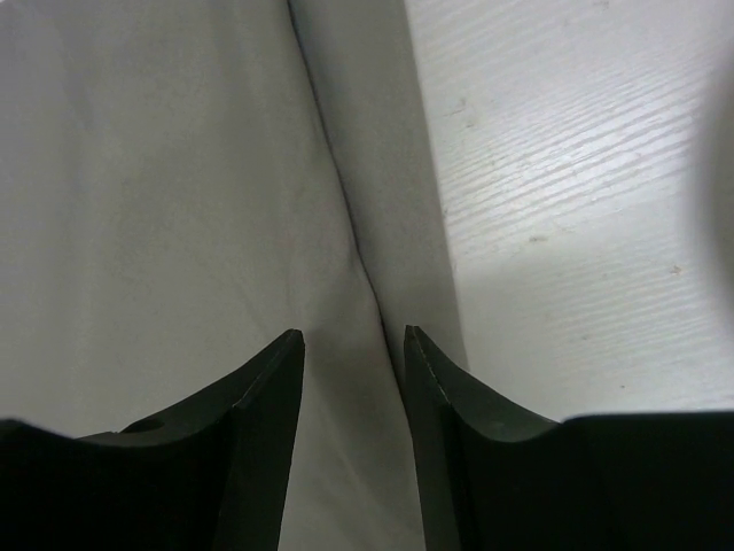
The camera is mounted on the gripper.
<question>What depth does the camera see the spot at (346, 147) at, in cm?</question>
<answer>Approximately 17.3 cm.</answer>
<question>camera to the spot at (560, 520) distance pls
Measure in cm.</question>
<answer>It's roughly 3.5 cm from the lens.</answer>
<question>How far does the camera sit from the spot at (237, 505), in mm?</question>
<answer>75 mm.</answer>
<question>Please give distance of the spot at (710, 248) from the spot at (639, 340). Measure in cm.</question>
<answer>They're about 3.8 cm apart.</answer>
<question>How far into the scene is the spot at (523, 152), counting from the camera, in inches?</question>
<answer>That's 6.5 in.</answer>
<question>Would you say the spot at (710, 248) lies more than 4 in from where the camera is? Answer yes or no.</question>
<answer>yes</answer>
